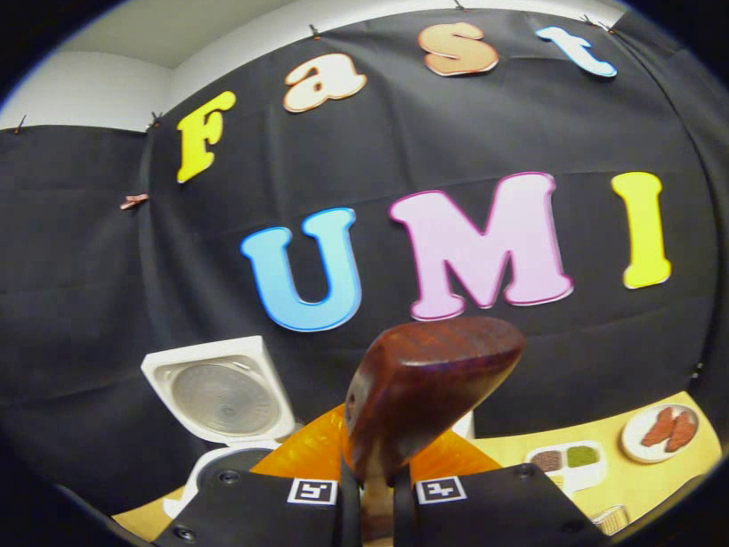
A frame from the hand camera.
- Compute the norm of the vector from the wooden spoon seen at (423, 384) to point (566, 292). Measure in cm.
- 59.7 cm.
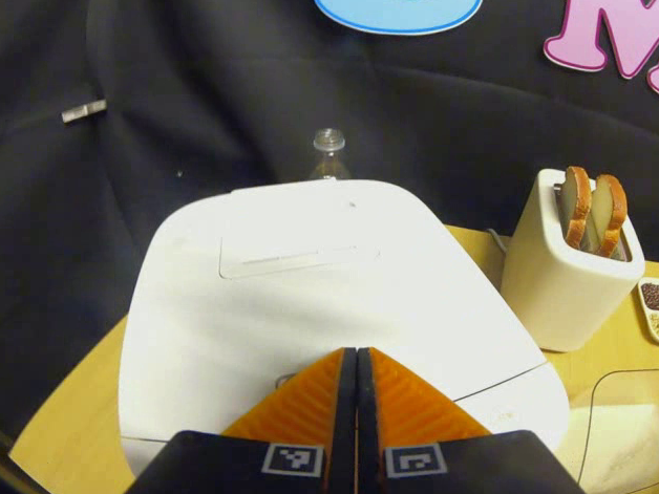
- Compute the norm of the vector from the white rice cooker seen at (309, 298) to point (253, 159). Measure in cm.
- 48.6 cm.
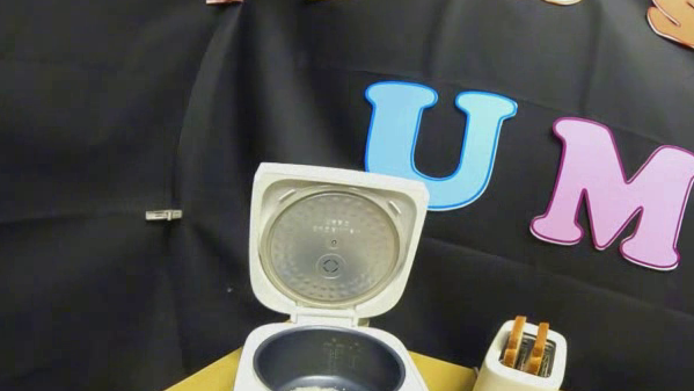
- Compute the norm of the vector from point (442, 71) to the white toaster seen at (516, 384). Measure in cm.
- 70.3 cm.
